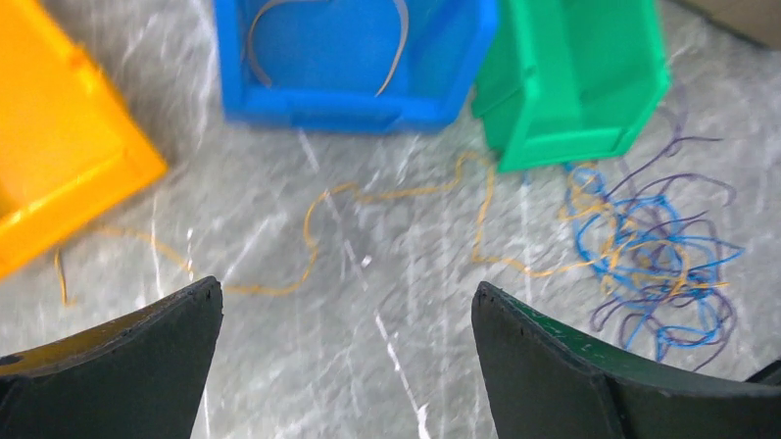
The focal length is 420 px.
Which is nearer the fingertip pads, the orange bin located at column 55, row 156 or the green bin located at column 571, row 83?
the orange bin

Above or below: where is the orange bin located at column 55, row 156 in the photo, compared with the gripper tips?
above

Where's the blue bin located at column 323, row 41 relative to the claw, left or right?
left

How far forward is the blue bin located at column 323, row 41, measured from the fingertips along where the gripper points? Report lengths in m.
0.239 m

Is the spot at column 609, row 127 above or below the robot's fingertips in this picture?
above

